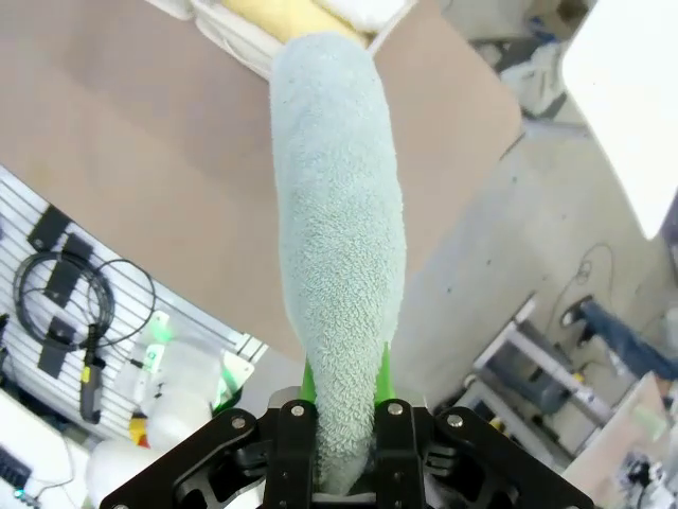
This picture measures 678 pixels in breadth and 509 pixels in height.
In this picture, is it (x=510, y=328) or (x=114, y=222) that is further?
(x=510, y=328)

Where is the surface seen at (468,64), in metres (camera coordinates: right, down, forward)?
(0.204, -0.324, 0.550)

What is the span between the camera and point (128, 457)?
0.380 m

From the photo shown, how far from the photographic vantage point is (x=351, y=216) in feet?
0.420

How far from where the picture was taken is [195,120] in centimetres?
48.2

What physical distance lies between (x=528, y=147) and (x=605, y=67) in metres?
1.130

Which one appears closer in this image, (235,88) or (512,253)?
(235,88)

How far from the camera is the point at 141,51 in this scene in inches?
16.83

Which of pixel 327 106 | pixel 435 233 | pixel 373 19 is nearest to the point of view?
pixel 327 106

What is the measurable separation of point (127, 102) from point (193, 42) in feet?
0.404

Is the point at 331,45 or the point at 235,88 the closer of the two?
the point at 331,45

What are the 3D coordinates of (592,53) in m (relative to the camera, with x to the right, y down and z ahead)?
(0.524, -0.441, 0.605)

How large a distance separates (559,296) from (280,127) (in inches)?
92.10

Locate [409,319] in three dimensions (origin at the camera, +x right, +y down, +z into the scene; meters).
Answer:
(0.314, 0.275, 1.826)

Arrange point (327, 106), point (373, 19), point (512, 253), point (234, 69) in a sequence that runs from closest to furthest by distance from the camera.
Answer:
point (327, 106), point (373, 19), point (234, 69), point (512, 253)

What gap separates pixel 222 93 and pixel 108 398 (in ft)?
2.259

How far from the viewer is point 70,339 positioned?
2.131 ft

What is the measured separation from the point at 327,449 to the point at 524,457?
0.056 m

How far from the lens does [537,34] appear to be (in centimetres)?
140.5

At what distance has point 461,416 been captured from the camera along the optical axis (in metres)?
0.101

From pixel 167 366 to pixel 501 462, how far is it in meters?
0.684

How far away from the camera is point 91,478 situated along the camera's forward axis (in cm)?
35.3

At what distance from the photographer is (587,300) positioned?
7.035 feet
